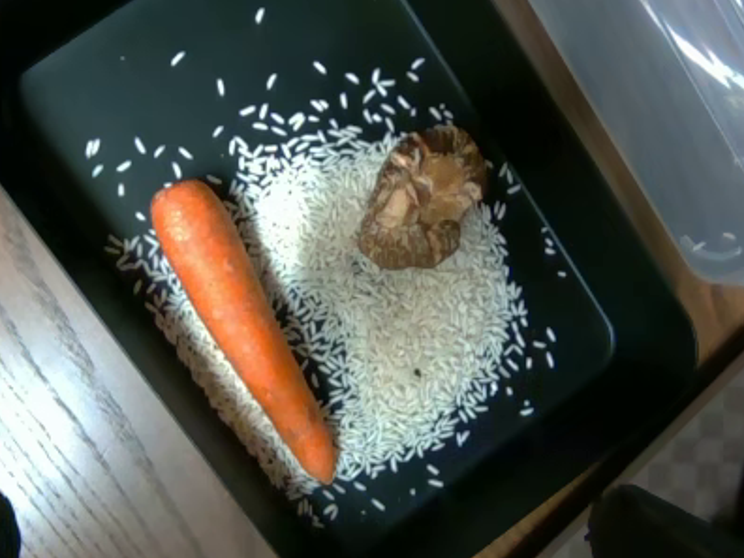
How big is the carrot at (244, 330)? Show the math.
Real size ≈ 13.1 cm
Opposite edges: (173, 187), (319, 479)
Size in the image = √((319 - 173)² + (479 - 187)²) = 326 px
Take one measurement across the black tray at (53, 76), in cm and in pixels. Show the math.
Real size ≈ 19.3 cm
Opposite edges: (126, 349), (527, 63)
Size in the image = √((527 - 126)² + (349 - 63)²) = 493 px
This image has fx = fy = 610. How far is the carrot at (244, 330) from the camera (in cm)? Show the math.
Distance = focal length · real size / size in the image = 610 · 13.1 / 326 = 24.5 cm
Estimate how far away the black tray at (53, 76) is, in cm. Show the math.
Distance = focal length · real size / size in the image = 610 · 19.3 / 493 = 23.9 cm
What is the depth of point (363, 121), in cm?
26.0
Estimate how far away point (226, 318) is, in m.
0.23
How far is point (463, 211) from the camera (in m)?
0.25
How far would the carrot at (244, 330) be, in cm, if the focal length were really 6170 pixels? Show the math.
Distance = focal length · real size / size in the image = 6170 · 13.1 / 326 = 247.9 cm
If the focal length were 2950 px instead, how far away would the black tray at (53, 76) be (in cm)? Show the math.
Distance = focal length · real size / size in the image = 2950 · 19.3 / 493 = 115.5 cm
